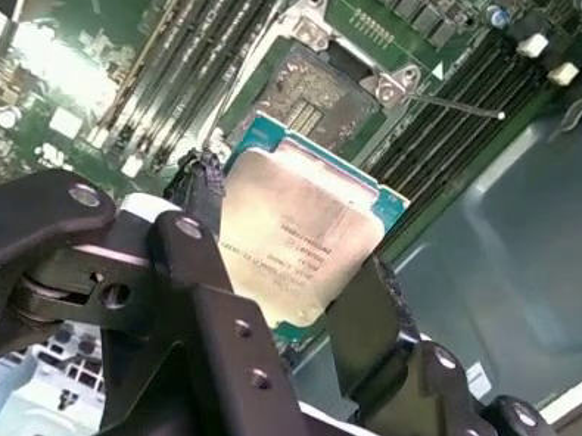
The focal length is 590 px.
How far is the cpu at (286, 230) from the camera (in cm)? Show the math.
Physical size ≈ 4.0 cm
Edges: (225, 192), (354, 272)
Apparent size = sqrt((354 - 225)^2 + (272 - 192)^2) = 152 px
Distance = focal length * physical size / apparent size = 590 * 4.0 / 152 = 15.5 cm
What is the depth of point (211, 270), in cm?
10.4
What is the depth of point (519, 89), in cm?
27.2
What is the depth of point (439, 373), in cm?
11.5
